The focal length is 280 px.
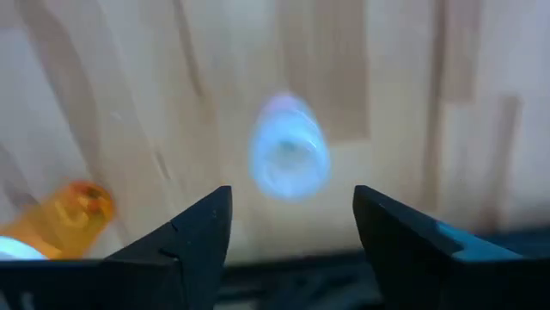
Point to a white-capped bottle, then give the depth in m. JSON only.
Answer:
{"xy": [290, 155], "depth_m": 0.109}

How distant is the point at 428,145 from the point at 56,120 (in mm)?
223

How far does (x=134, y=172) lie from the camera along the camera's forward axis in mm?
177

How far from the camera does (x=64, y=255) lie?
147 mm

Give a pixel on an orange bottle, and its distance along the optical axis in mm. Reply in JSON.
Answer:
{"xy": [73, 216], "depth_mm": 162}

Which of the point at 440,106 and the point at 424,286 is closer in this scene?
the point at 424,286

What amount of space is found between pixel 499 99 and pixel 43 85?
0.258 meters

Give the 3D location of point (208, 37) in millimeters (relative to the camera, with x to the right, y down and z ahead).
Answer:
(-35, -62, 147)

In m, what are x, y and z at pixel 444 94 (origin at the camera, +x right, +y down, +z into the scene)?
(0.095, -0.034, 0.155)

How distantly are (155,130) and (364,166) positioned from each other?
129 mm

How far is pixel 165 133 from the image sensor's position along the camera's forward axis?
0.548 feet

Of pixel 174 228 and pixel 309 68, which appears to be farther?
pixel 309 68

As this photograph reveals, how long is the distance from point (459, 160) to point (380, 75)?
0.075 metres

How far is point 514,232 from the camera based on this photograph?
0.614 feet

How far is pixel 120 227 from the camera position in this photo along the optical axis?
193 millimetres

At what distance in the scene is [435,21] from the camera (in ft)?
0.466

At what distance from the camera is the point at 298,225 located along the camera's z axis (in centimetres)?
18.9

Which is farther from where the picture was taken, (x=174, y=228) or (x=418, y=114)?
(x=418, y=114)

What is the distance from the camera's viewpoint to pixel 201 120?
0.537ft
